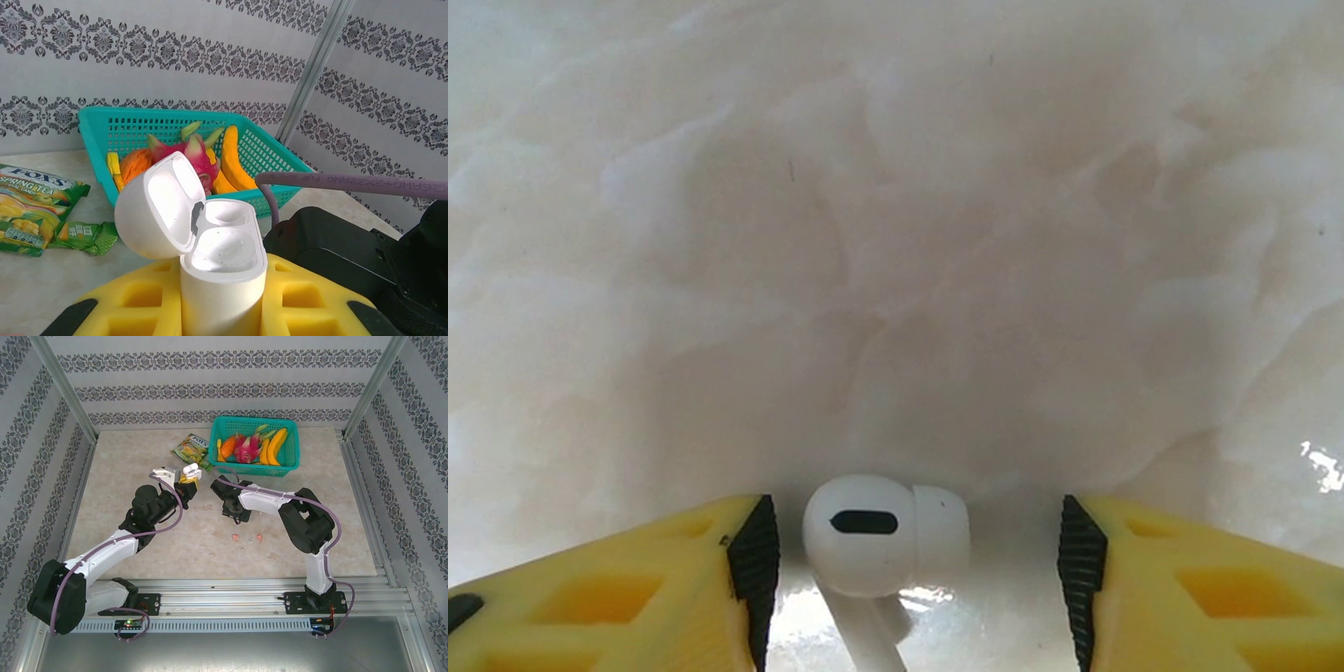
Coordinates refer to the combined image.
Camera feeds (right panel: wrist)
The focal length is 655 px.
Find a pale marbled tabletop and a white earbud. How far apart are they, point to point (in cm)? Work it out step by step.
Pale marbled tabletop: at (916, 174), depth ≈ 8.7 cm
White earbud: at (883, 531), depth ≈ 8.4 cm
Difference in the image plane ≈ 4.7 cm
Depth difference = 8.7 - 8.4 = 0.3 cm
Total distance = √(difference in the image plane² + depth difference²) = √(4.7² + 0.3²) = 4.7 cm
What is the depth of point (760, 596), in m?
0.087
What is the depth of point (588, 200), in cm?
8.9
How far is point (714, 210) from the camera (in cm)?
8.9
